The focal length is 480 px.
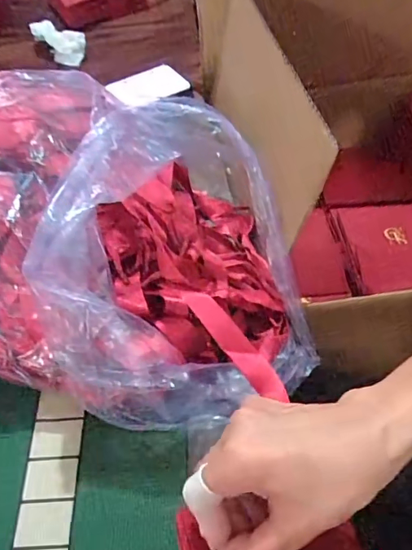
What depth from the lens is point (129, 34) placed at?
798 mm

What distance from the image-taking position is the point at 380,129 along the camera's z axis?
78.7 centimetres

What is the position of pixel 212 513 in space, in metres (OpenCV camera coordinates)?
(0.004, 0.137, 0.271)

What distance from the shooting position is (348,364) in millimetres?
513

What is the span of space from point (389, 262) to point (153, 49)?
50.2 cm

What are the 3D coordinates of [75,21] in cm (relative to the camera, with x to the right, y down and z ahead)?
(-24.5, -47.4, 91.3)

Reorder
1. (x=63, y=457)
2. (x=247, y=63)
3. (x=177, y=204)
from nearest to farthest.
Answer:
(x=63, y=457) → (x=177, y=204) → (x=247, y=63)

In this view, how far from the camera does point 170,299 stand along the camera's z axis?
1.211 ft

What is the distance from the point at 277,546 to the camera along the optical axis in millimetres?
259

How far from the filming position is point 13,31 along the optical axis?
0.837 meters

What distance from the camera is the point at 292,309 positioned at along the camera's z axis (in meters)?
0.426

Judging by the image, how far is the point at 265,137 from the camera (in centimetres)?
73.6

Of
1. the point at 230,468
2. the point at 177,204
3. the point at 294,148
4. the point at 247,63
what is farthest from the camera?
the point at 294,148

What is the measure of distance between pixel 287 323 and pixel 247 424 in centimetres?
16.1

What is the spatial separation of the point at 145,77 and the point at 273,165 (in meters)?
0.243

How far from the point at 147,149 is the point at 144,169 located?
24 mm

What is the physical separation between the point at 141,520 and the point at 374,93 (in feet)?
2.212

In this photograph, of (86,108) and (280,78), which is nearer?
(86,108)

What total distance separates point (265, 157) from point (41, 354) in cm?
52.0

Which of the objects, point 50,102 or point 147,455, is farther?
point 50,102

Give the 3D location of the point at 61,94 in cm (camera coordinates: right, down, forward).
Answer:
(-13.0, -16.2, 43.6)

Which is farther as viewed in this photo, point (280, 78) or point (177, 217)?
point (280, 78)

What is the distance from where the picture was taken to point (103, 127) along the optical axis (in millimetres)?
383
